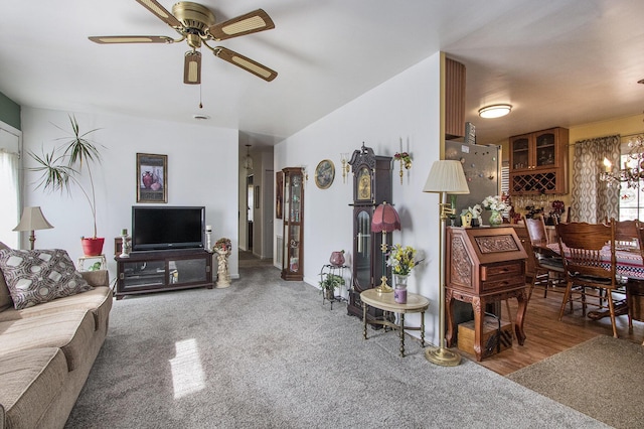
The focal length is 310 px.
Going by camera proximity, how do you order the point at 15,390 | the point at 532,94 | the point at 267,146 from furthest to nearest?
the point at 267,146, the point at 532,94, the point at 15,390

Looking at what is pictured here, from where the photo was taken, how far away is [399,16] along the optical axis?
2248 millimetres

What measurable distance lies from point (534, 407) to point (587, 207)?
4.47 meters

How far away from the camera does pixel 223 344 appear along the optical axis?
2811mm

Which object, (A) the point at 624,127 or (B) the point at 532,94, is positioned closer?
(B) the point at 532,94

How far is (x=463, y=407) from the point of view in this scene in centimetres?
193

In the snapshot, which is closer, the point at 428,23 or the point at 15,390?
the point at 15,390

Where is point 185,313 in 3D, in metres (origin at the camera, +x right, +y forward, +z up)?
(-1.61, 3.68, -1.17)

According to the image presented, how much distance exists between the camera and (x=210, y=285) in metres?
4.75

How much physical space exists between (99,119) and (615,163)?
7.73 metres

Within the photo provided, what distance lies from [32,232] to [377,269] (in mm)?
3905

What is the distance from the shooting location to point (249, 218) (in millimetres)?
9062

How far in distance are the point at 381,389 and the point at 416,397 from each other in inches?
8.8

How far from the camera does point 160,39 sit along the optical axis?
2.14m

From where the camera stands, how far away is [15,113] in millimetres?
4121

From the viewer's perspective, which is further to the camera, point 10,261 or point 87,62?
point 87,62

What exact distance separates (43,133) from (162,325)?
3361 millimetres

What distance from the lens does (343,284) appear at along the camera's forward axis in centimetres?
418

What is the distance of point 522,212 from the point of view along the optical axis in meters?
6.07

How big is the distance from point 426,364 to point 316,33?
2.77 meters

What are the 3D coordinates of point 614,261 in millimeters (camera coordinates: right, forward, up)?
(2835, 3020, -454)

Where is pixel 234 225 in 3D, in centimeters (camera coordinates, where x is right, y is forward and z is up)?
(-153, 547, -19)

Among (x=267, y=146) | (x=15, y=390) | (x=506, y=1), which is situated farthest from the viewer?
(x=267, y=146)
